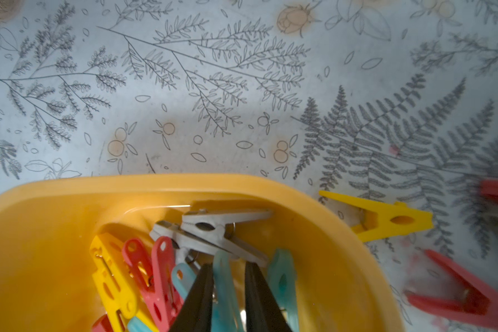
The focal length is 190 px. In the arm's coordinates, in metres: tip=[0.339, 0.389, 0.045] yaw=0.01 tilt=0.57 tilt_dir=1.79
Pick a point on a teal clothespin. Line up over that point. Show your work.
Teal clothespin: at (224, 277)
Going straight down, the gripper lands at: (229, 273)
Offset right in the image ≈ -0.002 m
Offset up in the image ≈ -0.001 m
Image right, in the arm's axes = (cos(yaw), sin(yaw)) = (cos(0.01), sin(0.01)) = (1.000, 0.010)
Image up, in the arm's axes = (-sin(yaw), cos(yaw)) = (-0.010, 1.000)
Move = offset right × image right + offset up × image up = -0.002 × (1.000, 0.010) + (-0.001) × (-0.010, 1.000) = (-0.002, -0.001) m
Goal = tip + move = (0.339, 0.389) + (-0.002, -0.001) = (0.337, 0.388) m
Length of the move = √((-0.002)² + (-0.001)²) = 0.002 m
Lined up before moving (within 0.02 m)? 0.002 < 0.02, so yes
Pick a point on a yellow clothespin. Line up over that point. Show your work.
Yellow clothespin: at (383, 219)
Going straight down, the gripper lands at: (229, 273)
Offset right in the image ≈ 0.082 m
Offset up in the image ≈ 0.024 m
Image right, in the arm's axes = (cos(yaw), sin(yaw)) = (cos(0.01), sin(0.01)) = (1.000, 0.010)
Image up, in the arm's axes = (-sin(yaw), cos(yaw)) = (-0.010, 1.000)
Move = offset right × image right + offset up × image up = 0.082 × (1.000, 0.010) + 0.024 × (-0.010, 1.000) = (0.082, 0.025) m
Goal = tip + move = (0.339, 0.389) + (0.082, 0.025) = (0.421, 0.414) m
Length of the move = √(0.082² + 0.025²) = 0.086 m
Lined up before moving (within 0.02 m)? 0.086 ≥ 0.02, so no
